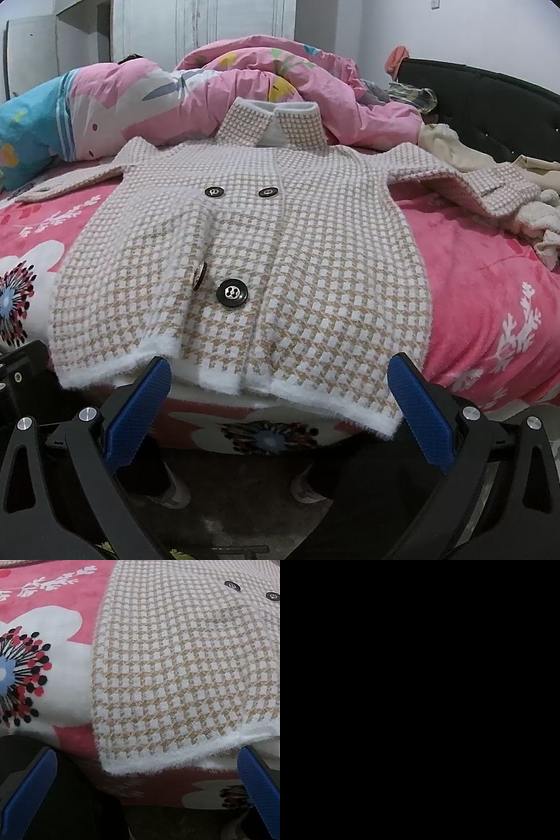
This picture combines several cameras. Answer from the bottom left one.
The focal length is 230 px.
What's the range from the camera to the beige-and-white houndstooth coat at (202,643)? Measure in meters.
about 0.218 m
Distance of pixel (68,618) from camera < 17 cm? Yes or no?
no
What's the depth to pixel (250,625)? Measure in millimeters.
about 221 mm
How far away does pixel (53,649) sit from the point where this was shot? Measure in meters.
about 0.236 m
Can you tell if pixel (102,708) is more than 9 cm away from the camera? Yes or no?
yes
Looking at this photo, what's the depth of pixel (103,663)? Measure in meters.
about 0.213 m
